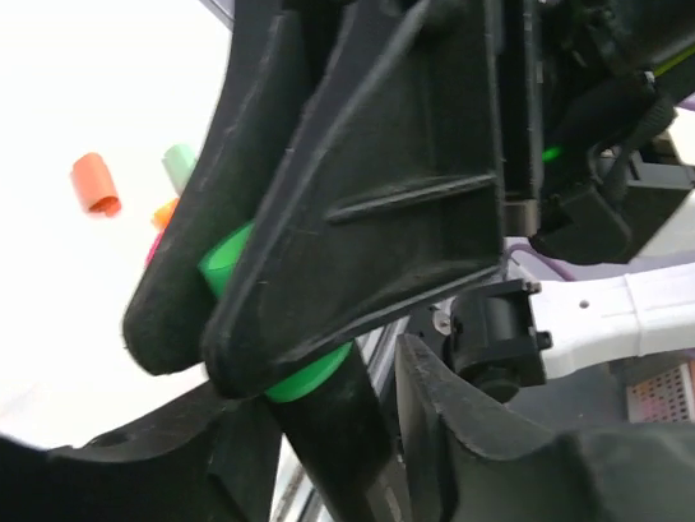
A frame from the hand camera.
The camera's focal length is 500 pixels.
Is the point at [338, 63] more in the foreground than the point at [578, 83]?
yes
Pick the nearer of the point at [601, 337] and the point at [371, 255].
the point at [371, 255]
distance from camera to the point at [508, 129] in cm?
13.2 cm
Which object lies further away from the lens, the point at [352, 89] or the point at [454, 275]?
the point at [454, 275]
